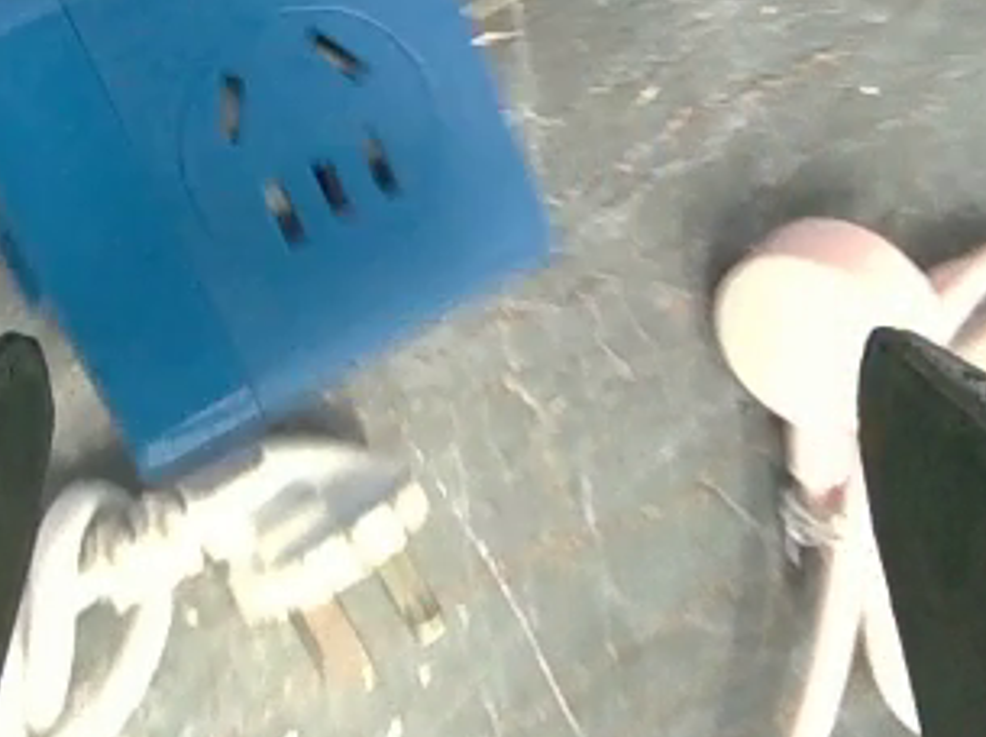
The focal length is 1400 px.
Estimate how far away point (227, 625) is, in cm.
23.3
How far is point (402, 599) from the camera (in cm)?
24.6
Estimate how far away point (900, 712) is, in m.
0.285
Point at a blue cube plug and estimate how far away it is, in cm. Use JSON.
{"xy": [211, 79], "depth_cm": 15.6}
